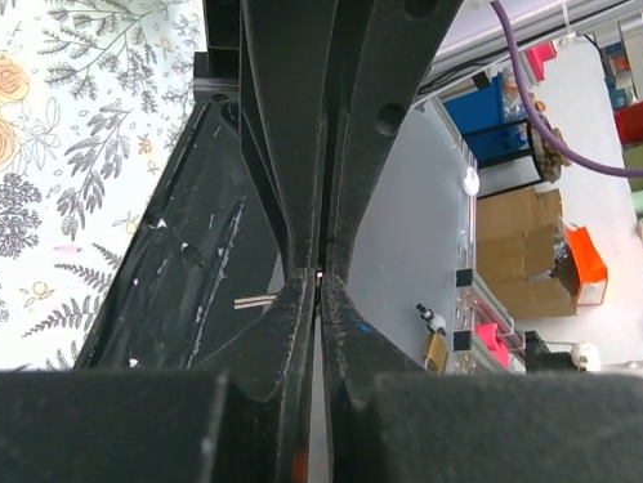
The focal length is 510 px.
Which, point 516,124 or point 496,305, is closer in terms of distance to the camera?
point 496,305

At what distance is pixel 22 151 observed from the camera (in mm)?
293

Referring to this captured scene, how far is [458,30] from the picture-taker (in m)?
0.73

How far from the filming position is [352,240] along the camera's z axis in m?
0.16

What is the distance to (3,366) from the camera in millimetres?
265

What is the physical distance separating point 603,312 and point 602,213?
1.594 ft

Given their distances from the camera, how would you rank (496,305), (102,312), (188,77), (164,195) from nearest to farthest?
(102,312) → (164,195) → (188,77) → (496,305)

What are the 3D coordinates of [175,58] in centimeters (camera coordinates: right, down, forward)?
(-11.9, -14.9, 40.5)

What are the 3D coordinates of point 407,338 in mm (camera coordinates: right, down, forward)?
(107, 119, 633)

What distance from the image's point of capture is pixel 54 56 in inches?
12.61

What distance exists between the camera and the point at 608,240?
89.53 inches

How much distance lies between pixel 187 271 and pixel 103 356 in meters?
0.09

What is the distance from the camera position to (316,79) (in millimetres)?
126

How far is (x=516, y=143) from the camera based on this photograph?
8.181 feet

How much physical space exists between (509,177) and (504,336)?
5.863 feet

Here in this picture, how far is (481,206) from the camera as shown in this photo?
96.00 inches

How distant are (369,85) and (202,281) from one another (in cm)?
28.5

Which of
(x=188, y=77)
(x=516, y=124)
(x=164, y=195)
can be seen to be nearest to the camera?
(x=164, y=195)

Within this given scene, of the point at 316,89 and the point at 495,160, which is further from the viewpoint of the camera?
the point at 495,160

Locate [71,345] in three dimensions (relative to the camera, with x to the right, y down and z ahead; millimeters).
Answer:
(-146, 61, 296)

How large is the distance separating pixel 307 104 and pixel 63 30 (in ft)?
0.91

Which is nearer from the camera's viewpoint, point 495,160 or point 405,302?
point 405,302

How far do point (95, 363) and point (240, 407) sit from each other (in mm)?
303
